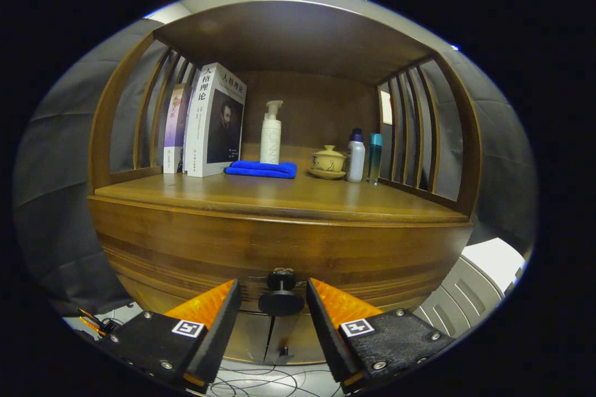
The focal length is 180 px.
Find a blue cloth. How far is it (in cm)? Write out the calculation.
Position in the image: (261, 169)
Endpoints: (229, 166), (296, 170)
Size in the image = √((296 - 229)² + (170 - 166)²) = 67 px
Actual size ≈ 13.3 cm
Depth = focal length × actual size / size in the image = 180 × 13.3 / 67 = 35.7 cm
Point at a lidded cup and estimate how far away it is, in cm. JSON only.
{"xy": [328, 161], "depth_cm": 35.0}
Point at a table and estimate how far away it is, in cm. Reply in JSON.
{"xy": [267, 199], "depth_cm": 17.3}
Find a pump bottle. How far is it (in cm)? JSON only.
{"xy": [270, 134], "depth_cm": 36.0}
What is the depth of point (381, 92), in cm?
34.8
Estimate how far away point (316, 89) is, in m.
0.399
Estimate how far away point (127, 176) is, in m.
0.234
